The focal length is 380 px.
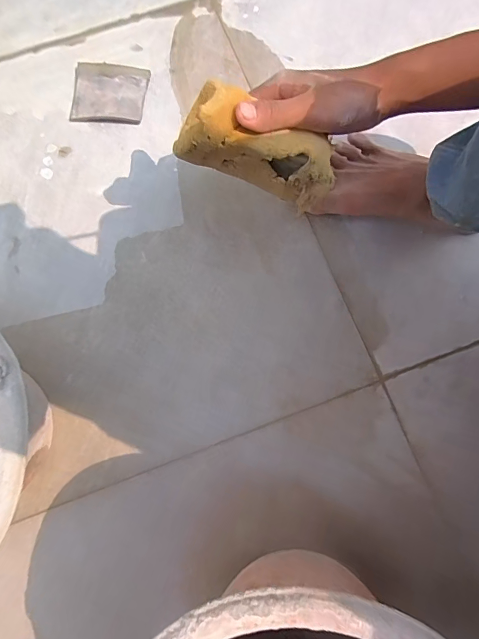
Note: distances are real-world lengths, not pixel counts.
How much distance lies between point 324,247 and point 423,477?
28.4 centimetres

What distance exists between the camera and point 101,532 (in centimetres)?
41.3

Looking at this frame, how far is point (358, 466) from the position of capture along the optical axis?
0.41 meters

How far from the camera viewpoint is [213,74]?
20.73 inches

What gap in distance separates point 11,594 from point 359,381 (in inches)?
17.23

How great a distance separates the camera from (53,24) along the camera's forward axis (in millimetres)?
540

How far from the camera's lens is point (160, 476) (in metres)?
0.42

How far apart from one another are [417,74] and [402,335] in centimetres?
26.6

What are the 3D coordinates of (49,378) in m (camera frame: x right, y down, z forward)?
(-0.223, 0.070, 0.442)

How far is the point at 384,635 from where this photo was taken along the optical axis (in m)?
0.20

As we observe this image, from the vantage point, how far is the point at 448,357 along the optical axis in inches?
17.23

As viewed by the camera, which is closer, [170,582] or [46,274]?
[170,582]

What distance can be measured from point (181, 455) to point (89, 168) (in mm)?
386

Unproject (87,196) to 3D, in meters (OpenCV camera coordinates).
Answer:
(-0.198, -0.161, 0.492)

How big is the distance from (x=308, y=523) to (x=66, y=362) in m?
0.33

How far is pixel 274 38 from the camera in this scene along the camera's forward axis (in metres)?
0.53

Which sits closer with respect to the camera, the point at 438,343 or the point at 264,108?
the point at 264,108

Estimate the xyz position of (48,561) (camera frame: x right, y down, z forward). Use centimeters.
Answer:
(-20.5, 26.1, 40.5)

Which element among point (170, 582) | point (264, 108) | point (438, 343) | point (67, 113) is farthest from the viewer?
point (67, 113)

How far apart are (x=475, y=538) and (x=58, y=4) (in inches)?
34.47

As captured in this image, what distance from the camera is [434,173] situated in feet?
1.21

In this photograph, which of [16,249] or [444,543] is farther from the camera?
[16,249]

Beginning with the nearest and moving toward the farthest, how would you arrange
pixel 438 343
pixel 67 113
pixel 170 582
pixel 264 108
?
1. pixel 264 108
2. pixel 170 582
3. pixel 438 343
4. pixel 67 113
